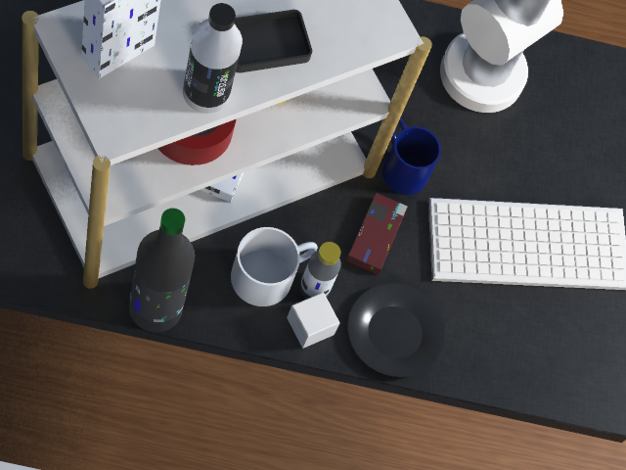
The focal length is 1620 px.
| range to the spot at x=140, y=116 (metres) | 1.99 |
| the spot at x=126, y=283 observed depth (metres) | 2.30 |
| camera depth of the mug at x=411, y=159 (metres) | 2.45 |
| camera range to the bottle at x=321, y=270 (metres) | 2.25 |
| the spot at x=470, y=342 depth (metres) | 2.35 |
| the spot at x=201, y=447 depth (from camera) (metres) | 3.15 |
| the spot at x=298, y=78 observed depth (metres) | 2.05 |
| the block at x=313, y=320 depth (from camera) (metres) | 2.27 |
